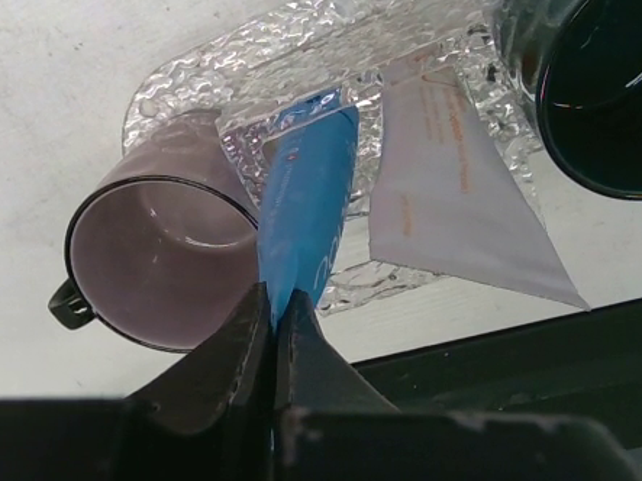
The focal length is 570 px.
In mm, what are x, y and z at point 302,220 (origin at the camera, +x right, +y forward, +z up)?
(-5, 151, 5)

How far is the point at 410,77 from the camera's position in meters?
0.194

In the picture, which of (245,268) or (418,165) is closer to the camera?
(418,165)

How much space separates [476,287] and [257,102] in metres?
0.189

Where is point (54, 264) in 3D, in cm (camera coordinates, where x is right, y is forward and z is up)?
(-16.4, 34.4, -1.5)

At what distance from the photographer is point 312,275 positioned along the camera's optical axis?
142 mm

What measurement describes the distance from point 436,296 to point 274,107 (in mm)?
186

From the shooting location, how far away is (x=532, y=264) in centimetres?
13.5

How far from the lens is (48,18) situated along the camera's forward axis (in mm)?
266

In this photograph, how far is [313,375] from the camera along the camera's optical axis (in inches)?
3.42

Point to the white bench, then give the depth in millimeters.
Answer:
(12, 12), 264 millimeters

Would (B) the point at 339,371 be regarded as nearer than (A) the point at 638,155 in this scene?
Yes

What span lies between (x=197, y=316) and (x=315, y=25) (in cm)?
14.6

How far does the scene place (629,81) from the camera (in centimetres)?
26.3

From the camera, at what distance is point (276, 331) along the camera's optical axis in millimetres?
112

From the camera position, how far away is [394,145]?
0.168 meters

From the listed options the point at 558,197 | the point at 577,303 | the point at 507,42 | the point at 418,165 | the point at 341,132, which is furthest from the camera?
the point at 558,197

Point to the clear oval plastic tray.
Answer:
[316,5]

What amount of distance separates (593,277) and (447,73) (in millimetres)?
202
